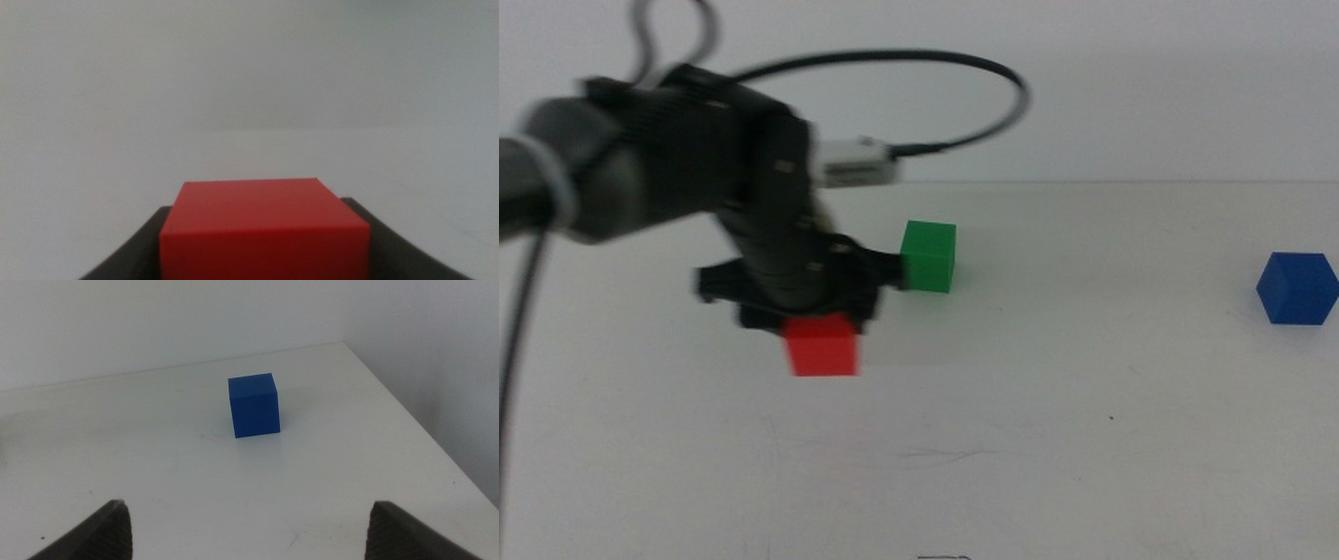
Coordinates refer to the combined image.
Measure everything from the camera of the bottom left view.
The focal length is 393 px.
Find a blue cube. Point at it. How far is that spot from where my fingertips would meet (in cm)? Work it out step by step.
Where the fingertips would meet: pixel (251, 525), depth ~ 11.9 cm
Blue cube: pixel (254, 405), depth ~ 41.3 cm
Ahead = object depth - fingertip depth = 41.3 - 11.9 = 29.4 cm
Right of the fingertips ~ 1.9 cm
Down from the fingertips ~ -4.8 cm
Distance = sqrt(ahead**2 + right**2 + down**2) = sqrt(29.4**2 + 1.9**2 + (-4.8)**2) = 29.8 cm
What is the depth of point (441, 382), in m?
0.607
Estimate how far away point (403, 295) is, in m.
0.601
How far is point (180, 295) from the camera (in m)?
0.585
